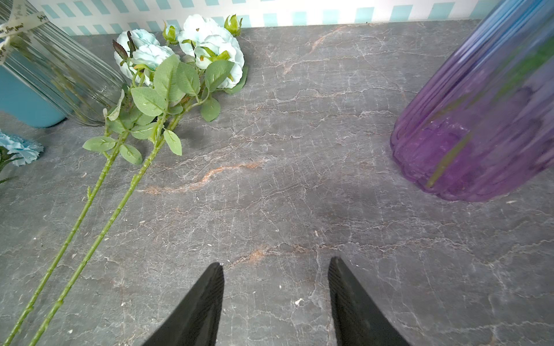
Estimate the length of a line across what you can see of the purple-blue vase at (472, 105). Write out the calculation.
Actual span ≈ 13.4 cm
Edges: (472, 34), (472, 201)
Apparent span = 201 - 34 = 167 px
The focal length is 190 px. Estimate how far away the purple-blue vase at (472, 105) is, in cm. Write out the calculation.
Distance from the camera = focal length * actual span / apparent span = 190 * 13.4 / 167 = 15.2 cm
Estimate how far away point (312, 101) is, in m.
0.284
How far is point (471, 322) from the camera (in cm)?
15.6
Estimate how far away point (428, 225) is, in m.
0.191
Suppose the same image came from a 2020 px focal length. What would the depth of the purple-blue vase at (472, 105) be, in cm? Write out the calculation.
Distance from the camera = focal length * actual span / apparent span = 2020 * 13.4 / 167 = 162.1 cm
